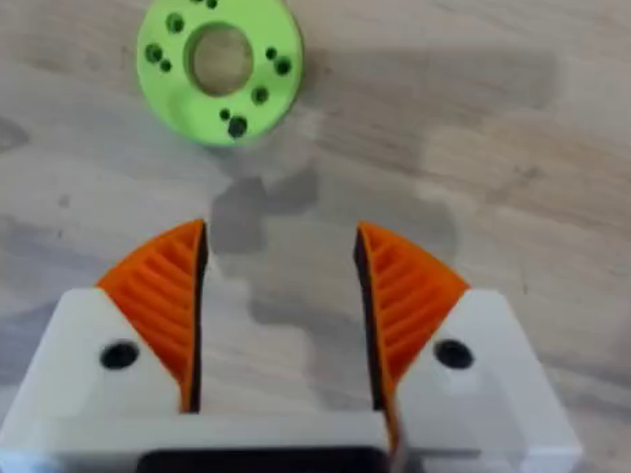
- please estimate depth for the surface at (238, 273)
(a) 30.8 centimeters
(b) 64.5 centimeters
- (a)
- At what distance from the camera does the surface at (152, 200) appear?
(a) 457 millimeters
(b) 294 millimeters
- (b)
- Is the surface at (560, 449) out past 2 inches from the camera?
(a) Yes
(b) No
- (a)
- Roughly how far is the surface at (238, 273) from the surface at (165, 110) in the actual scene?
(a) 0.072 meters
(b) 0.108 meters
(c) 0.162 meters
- (b)
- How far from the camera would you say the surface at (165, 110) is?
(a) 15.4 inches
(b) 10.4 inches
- (b)
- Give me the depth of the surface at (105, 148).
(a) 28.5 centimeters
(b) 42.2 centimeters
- (a)
